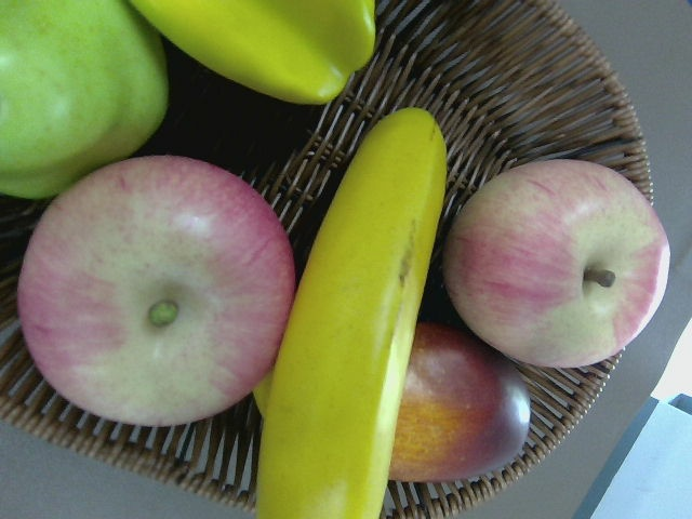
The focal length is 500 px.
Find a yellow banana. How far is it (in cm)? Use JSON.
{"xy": [340, 370], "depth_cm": 13.9}
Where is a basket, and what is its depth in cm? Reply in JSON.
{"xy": [517, 87], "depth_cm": 21.7}
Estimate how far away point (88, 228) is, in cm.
12.9
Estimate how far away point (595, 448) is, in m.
0.31
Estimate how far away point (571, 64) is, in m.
0.20
